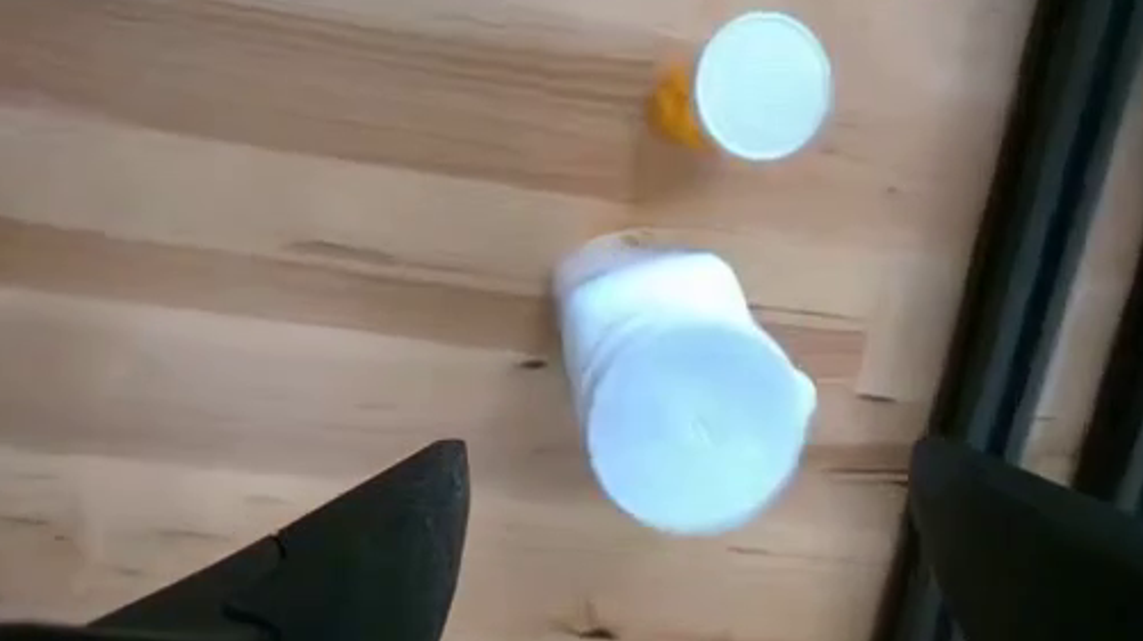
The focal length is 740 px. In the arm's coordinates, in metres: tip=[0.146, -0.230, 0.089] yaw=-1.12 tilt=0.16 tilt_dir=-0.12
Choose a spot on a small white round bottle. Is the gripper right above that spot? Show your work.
Small white round bottle: pixel (683, 395)
Where the gripper would land: (684, 429)
Gap right in the image ≈ 0.000 m
Gap up in the image ≈ 0.005 m
Image right, in the arm's axes = (cos(yaw), sin(yaw)) = (cos(-1.12), sin(-1.12)) = (0.436, -0.900)
Image up, in the arm's axes = (-sin(yaw), cos(yaw)) = (0.900, 0.436)
Move = gap right * image right + gap up * image up = 0.000 * (0.436, -0.900) + 0.005 * (0.900, 0.436) = (0.005, 0.002) m
New position = tip + move = (0.146, -0.230) + (0.005, 0.002) = (0.151, -0.228) m
Distance to move = sqrt(0.005^2 + 0.002^2) = 0.005 m
Lined up (within 0.02 m)? 0.005 < 0.02, so yes
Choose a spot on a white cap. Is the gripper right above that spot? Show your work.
White cap: pixel (749, 90)
Where the gripper would land: (684, 429)
Gap right in the image ≈ 0.015 m
Gap up in the image ≈ 0.057 m
Image right, in the arm's axes = (cos(yaw), sin(yaw)) = (cos(-1.12), sin(-1.12)) = (0.436, -0.900)
Image up, in the arm's axes = (-sin(yaw), cos(yaw)) = (0.900, 0.436)
Move = gap right * image right + gap up * image up = 0.015 * (0.436, -0.900) + 0.057 * (0.900, 0.436) = (0.058, 0.011) m
New position = tip + move = (0.146, -0.230) + (0.058, 0.011) = (0.204, -0.219) m
Distance to move = sqrt(0.058^2 + 0.011^2) = 0.059 m
Lined up (within 0.02 m)? 0.059 >= 0.02, so no
